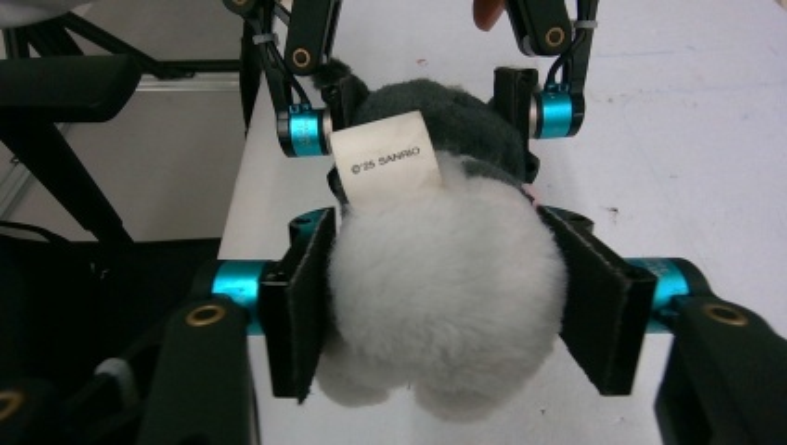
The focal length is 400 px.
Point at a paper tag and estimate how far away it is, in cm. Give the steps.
Pixel: (383, 152)
Opposite edges: (340, 172), (432, 148)
Size in pixels = sqrt((432 - 340)^2 + (172 - 148)^2) = 95 px
Physical size ≈ 2.1 cm
Distance = focal length * physical size / size in pixels = 400 * 2.1 / 95 = 8.8 cm
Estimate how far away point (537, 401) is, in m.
0.20
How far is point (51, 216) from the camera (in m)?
1.18
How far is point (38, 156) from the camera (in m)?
0.43
